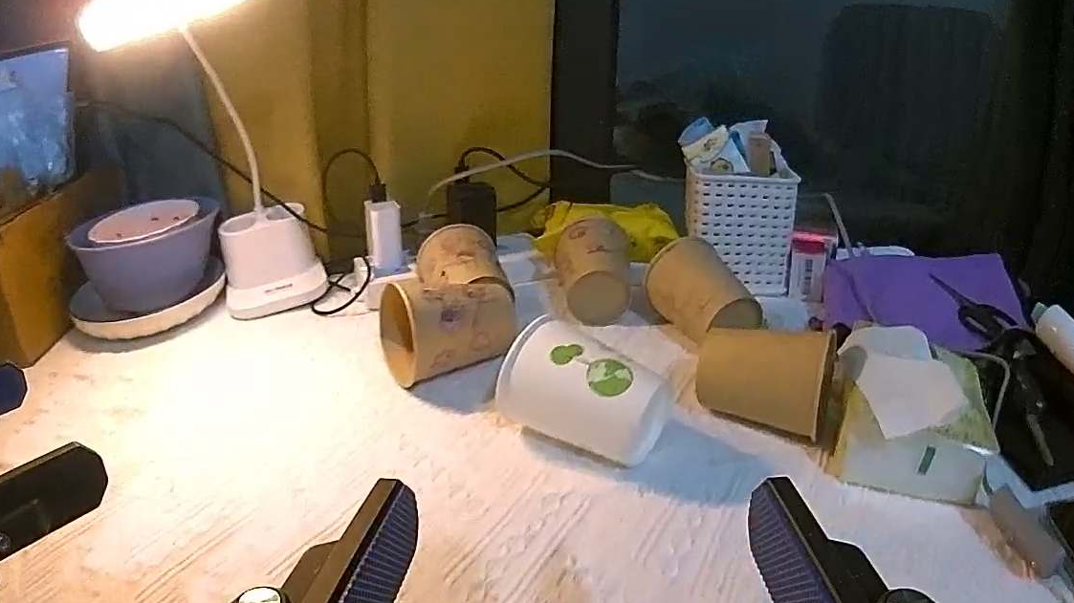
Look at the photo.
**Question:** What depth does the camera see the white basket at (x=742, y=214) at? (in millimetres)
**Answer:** About 509 mm

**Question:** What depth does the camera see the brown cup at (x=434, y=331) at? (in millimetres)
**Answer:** About 375 mm

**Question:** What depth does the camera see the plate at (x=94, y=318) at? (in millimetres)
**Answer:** About 411 mm

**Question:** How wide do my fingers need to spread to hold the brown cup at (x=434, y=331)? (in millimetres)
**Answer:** About 57 mm

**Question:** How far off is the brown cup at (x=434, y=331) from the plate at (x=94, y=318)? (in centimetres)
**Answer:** About 36.2 cm

